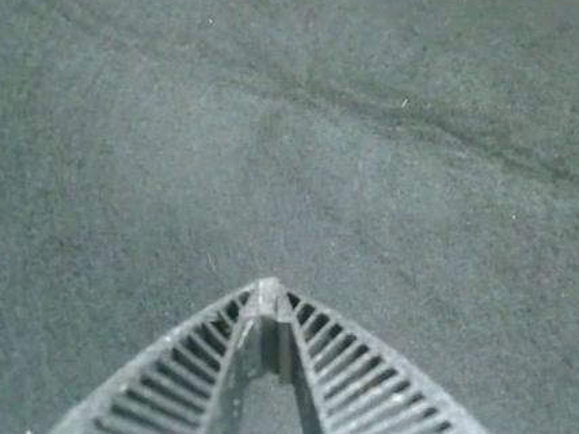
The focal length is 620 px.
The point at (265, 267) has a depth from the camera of 18.6 centimetres.
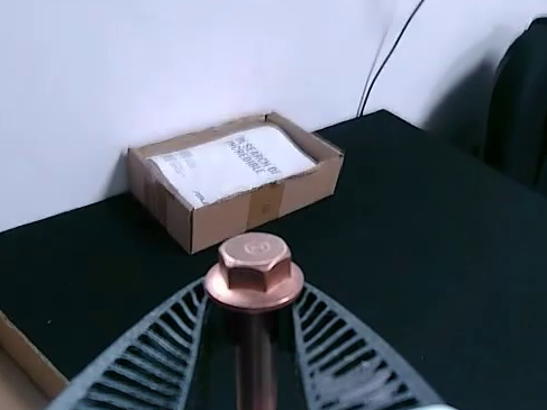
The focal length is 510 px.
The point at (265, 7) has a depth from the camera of 47.9 centimetres.
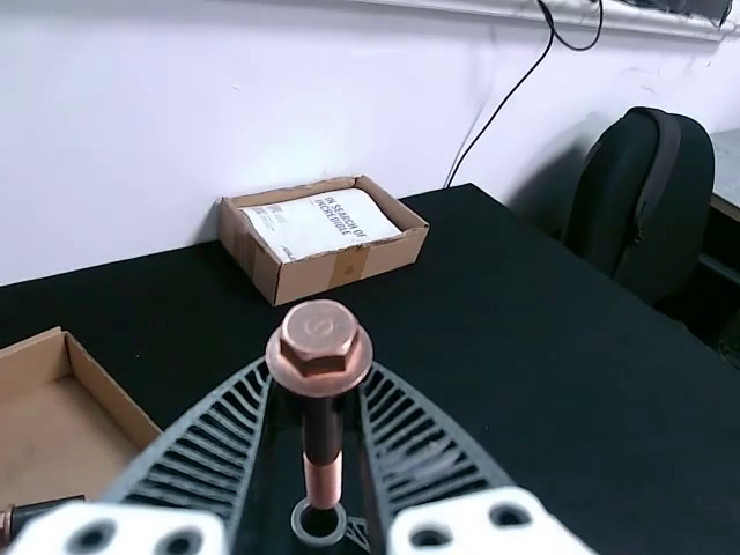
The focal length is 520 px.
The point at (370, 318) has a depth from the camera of 48.7 centimetres.
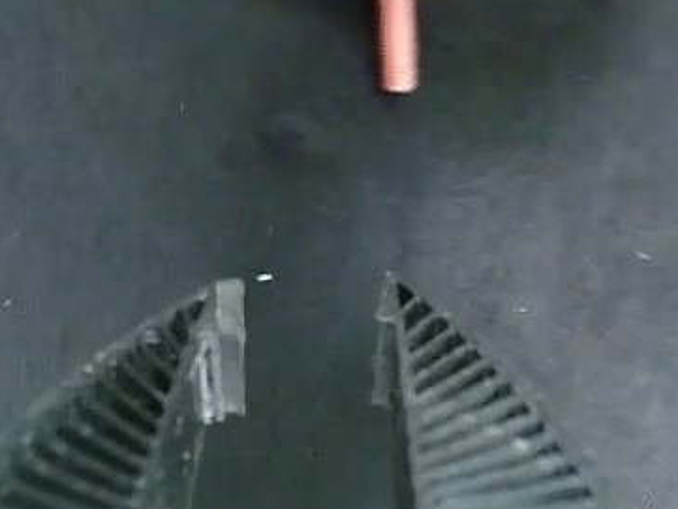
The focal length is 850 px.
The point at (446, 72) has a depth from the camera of 24.5 centimetres.
